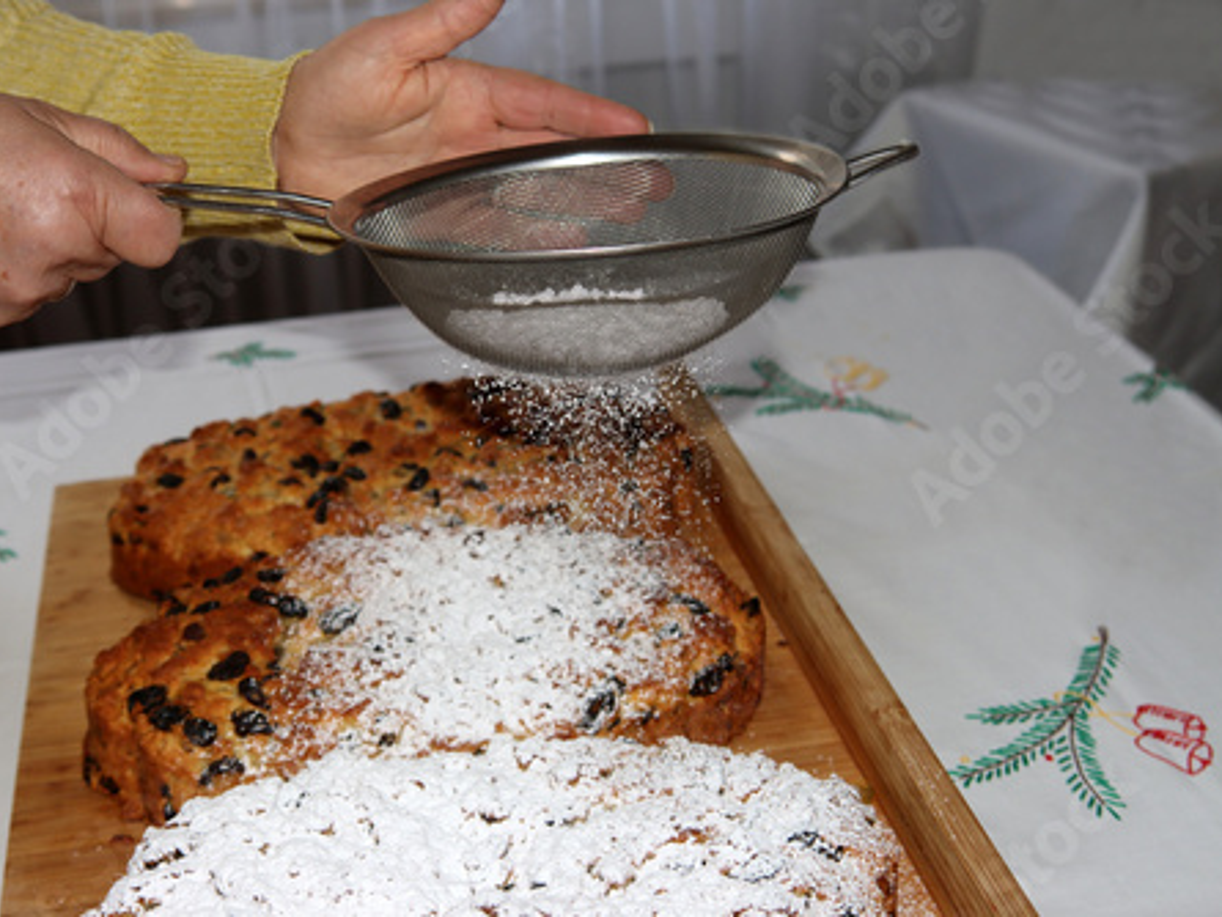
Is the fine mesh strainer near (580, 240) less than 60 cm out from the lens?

No

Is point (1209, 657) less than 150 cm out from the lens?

Yes

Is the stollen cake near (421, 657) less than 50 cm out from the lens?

No

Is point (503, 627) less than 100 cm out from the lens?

Yes

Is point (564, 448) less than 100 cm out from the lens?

Yes

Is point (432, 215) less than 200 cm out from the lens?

Yes

